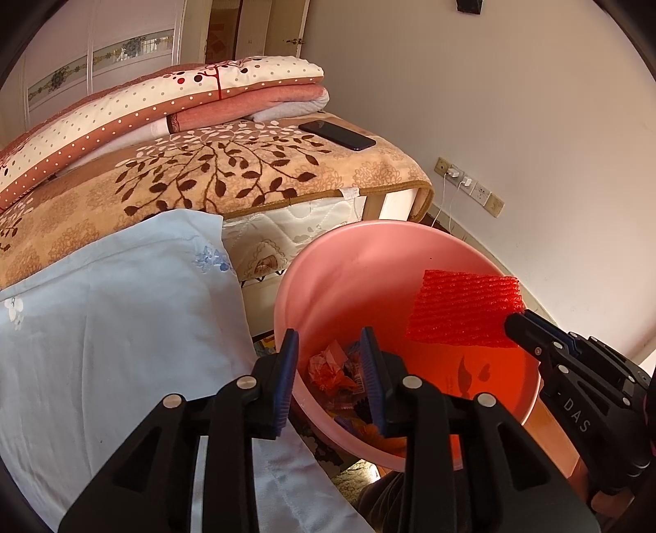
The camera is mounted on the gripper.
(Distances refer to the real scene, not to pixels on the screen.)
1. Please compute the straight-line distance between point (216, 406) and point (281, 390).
about 0.9 in
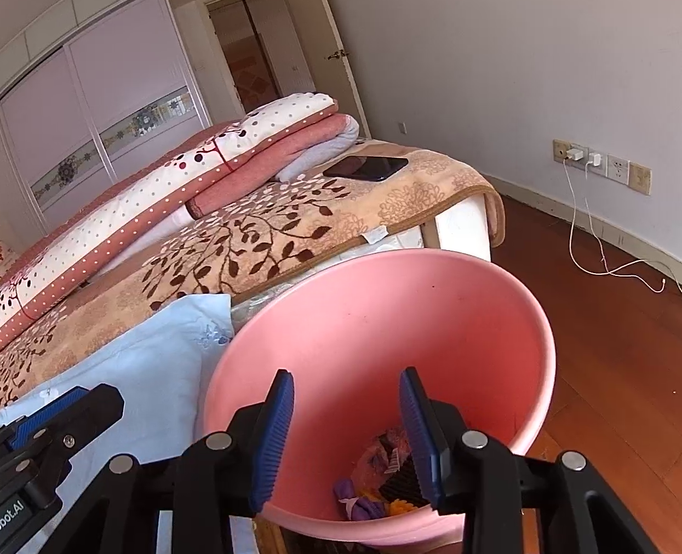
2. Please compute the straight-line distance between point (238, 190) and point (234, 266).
about 10.1 in
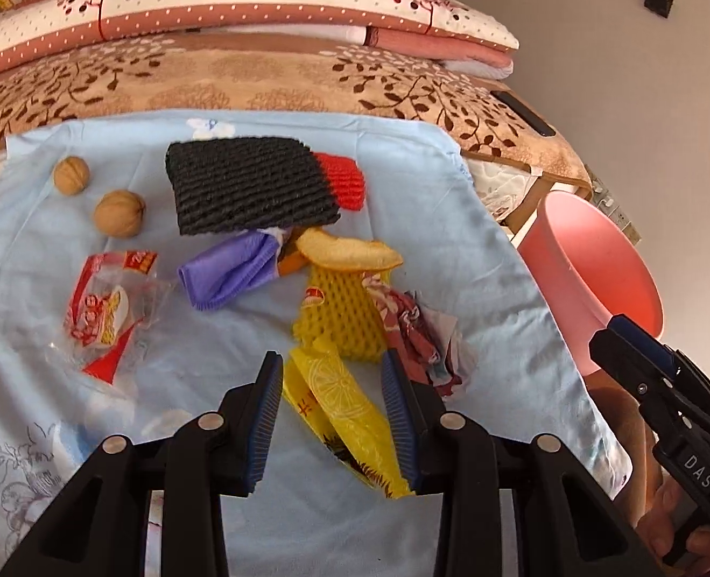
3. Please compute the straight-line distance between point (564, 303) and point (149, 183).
about 15.0 in
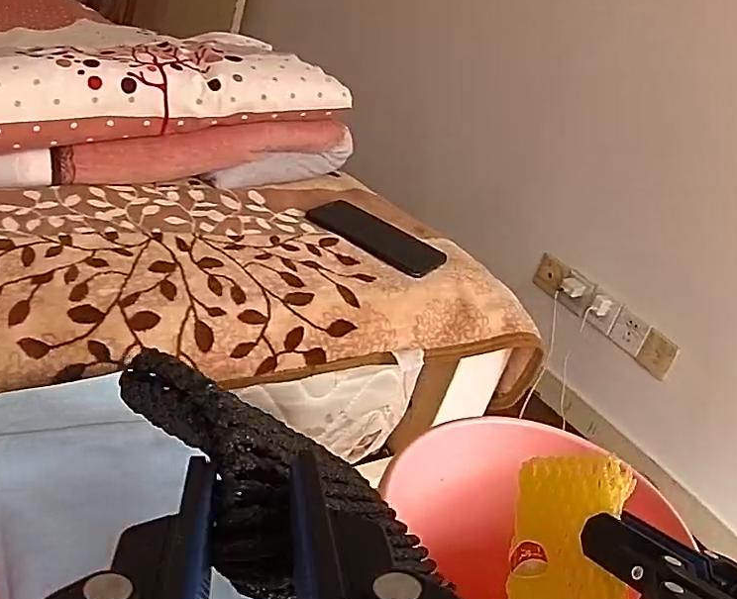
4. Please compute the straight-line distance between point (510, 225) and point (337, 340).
about 45.5 in
